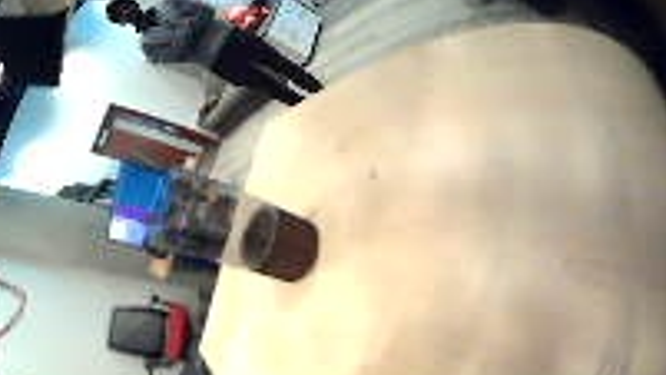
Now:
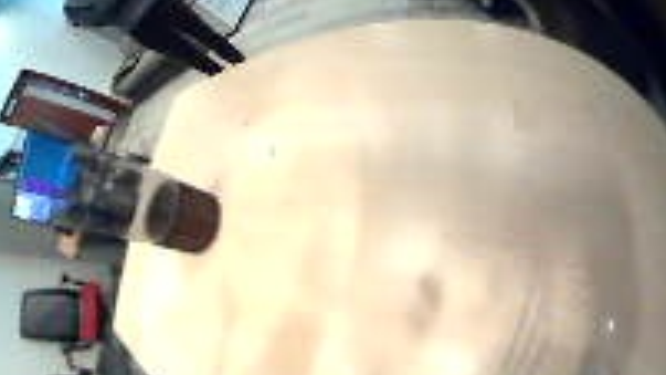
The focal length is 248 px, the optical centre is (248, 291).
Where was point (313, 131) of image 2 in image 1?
[413, 151]
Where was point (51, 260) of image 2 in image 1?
[142, 281]
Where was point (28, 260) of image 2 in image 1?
[119, 279]
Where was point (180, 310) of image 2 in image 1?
[270, 339]
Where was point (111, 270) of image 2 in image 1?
[199, 294]
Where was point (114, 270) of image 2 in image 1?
[202, 295]
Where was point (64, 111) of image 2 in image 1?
[153, 143]
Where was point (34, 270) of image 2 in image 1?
[125, 288]
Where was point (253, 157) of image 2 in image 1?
[351, 182]
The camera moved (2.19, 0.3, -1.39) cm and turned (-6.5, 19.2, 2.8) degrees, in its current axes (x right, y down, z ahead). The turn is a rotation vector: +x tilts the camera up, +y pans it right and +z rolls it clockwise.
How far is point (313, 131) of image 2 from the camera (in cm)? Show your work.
Same point in image 1: (413, 151)
Lens distortion: too large to triangulate
Depth ≈ 30.7 cm
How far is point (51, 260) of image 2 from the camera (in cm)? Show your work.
Same point in image 1: (142, 281)
Lens distortion: too large to triangulate
Depth ≈ 205.2 cm
